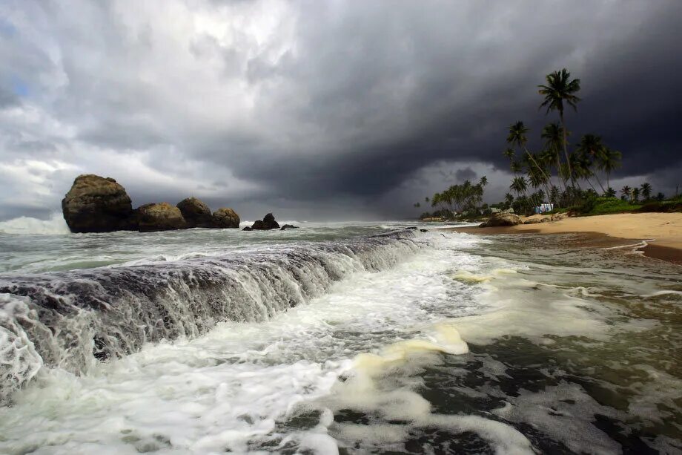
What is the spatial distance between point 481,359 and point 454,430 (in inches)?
54.7

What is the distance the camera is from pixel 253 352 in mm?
3945

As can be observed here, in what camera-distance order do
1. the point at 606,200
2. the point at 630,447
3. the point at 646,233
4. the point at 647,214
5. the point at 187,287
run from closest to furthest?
the point at 630,447 → the point at 187,287 → the point at 646,233 → the point at 647,214 → the point at 606,200

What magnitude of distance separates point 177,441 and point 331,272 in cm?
633

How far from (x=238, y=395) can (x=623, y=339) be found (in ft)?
14.4

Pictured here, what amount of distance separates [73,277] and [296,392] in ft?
14.2

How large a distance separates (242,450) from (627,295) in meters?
6.83

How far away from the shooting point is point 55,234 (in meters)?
37.7

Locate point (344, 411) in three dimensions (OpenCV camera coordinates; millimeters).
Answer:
(27, 1512, 2514)

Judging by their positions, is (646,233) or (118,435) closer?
(118,435)

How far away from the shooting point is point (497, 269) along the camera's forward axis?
907 cm

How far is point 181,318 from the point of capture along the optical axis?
465cm

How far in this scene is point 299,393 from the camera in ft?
9.27

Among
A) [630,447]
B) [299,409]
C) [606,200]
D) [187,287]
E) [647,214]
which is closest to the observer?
[630,447]

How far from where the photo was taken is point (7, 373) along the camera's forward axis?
2766 mm

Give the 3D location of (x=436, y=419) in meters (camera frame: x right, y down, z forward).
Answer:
(0.73, 1.46, 2.33)

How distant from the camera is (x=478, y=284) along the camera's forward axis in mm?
7395

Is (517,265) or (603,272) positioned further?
(517,265)

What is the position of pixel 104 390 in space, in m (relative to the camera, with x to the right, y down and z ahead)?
(-2.30, 1.58, 2.96)

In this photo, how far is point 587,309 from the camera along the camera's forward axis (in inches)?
193

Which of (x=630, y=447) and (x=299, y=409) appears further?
(x=299, y=409)

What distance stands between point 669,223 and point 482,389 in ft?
79.2

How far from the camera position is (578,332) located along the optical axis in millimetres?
3982
